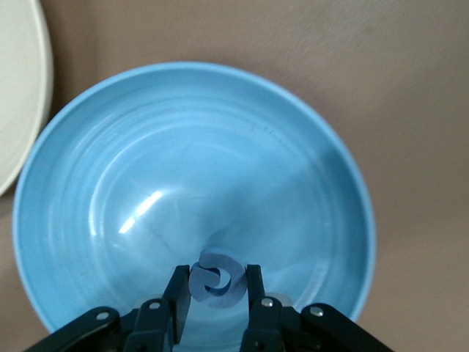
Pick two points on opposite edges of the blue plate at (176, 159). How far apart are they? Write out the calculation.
Physical size: about 18.4 cm
Edge pixels: (15, 200), (364, 186)
Size in pixels = sqrt((364 - 15)^2 + (200 - 186)^2) = 349 px
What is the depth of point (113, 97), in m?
0.148
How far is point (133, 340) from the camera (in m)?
0.088
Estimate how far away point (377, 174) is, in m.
0.167
